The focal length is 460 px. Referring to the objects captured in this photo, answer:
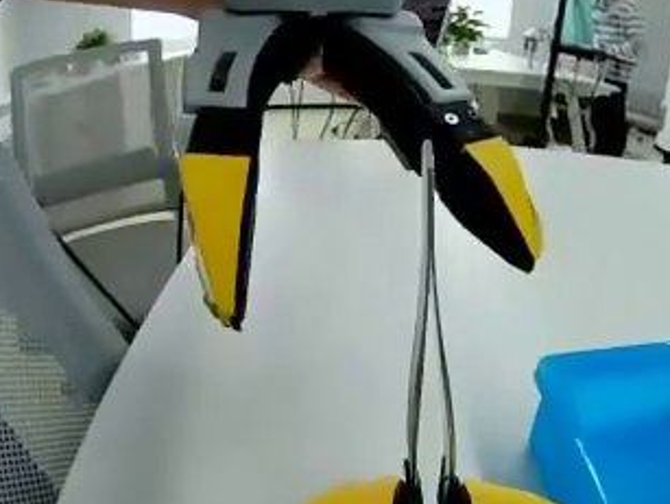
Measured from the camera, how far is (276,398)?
243 millimetres

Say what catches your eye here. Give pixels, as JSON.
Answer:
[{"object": "tweezers", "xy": [428, 297]}]

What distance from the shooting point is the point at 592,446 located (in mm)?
189

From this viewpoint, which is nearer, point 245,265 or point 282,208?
point 245,265

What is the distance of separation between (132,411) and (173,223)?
1.026 m

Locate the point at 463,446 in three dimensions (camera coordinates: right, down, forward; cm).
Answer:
(6.1, 9.6, 20.6)

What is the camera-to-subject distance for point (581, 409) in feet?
0.621

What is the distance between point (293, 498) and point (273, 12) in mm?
208

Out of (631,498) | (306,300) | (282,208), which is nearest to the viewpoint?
(631,498)

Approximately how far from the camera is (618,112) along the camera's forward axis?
205.4 centimetres

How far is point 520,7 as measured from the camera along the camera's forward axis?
3.610 m

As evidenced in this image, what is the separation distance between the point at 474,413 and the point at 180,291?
231mm

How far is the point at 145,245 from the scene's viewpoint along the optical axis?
3.765ft

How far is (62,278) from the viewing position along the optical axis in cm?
25.3

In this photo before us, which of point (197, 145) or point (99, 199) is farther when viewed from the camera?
point (99, 199)

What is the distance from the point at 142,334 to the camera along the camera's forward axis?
293 mm

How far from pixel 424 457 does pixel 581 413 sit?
0.081m

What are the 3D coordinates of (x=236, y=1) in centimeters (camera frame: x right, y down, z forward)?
(-4.4, -10.0, 16.4)
